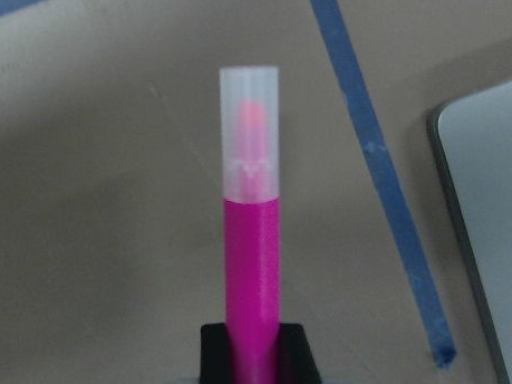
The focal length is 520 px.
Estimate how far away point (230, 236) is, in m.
0.146
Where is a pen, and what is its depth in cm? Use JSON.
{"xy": [249, 89], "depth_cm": 14.6}
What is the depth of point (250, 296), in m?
0.142
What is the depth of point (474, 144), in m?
0.202
